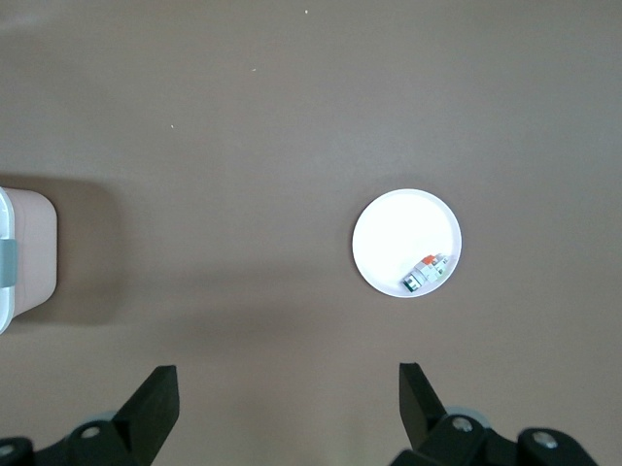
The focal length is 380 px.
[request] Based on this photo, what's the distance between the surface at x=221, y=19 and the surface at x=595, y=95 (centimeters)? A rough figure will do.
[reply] 64 centimeters.
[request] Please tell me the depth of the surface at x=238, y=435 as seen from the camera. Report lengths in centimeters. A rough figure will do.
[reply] 68 centimeters.
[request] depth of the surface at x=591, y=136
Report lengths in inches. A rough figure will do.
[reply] 25 inches.
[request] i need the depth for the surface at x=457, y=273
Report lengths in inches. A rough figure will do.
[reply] 26 inches.
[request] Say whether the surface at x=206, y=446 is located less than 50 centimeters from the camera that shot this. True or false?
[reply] False.
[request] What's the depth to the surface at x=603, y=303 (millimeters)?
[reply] 660 millimeters.
